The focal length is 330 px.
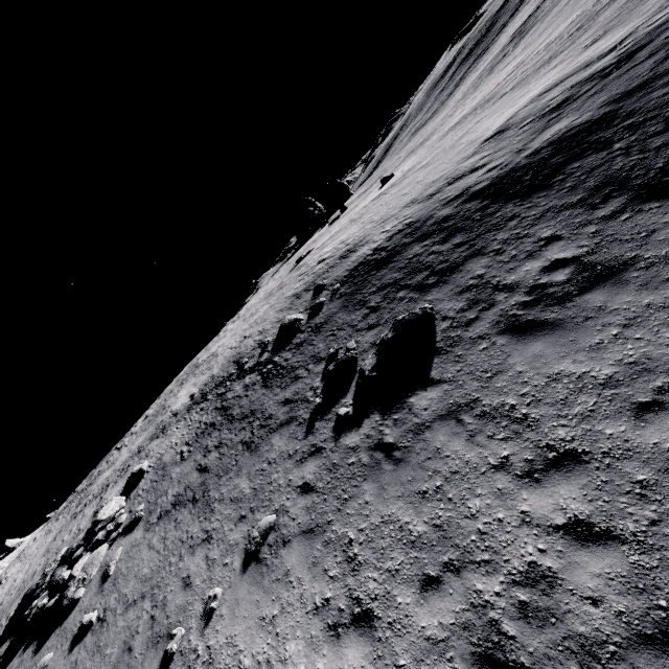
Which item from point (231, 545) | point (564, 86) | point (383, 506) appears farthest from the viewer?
point (564, 86)

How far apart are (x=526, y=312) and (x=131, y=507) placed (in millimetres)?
16757

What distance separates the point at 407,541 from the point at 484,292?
6.36 metres

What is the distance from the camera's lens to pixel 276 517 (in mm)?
8547

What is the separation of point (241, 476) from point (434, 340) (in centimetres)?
746

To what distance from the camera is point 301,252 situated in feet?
170

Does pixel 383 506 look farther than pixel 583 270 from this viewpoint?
No

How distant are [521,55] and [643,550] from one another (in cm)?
3905

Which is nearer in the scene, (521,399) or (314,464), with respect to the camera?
(521,399)

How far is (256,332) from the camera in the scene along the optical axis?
21.4m

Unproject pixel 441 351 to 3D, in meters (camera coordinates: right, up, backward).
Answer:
(2.79, -0.45, -8.70)

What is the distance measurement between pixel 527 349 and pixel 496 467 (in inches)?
102

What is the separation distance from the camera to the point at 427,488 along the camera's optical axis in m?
6.40

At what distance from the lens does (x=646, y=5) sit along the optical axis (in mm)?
13688

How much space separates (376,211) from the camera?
894 inches

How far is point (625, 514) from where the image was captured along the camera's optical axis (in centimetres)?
426

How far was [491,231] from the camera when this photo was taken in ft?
35.4

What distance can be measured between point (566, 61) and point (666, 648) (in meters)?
23.1

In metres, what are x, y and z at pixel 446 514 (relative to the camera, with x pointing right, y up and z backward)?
(1.95, -3.13, -5.80)

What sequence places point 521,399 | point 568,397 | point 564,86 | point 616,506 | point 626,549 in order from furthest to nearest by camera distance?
point 564,86, point 521,399, point 568,397, point 616,506, point 626,549

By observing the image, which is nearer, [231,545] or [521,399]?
[521,399]

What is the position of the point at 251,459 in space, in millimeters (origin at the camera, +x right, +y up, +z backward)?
(-2785, -4187, -11211)

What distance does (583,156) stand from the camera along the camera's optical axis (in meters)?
9.91
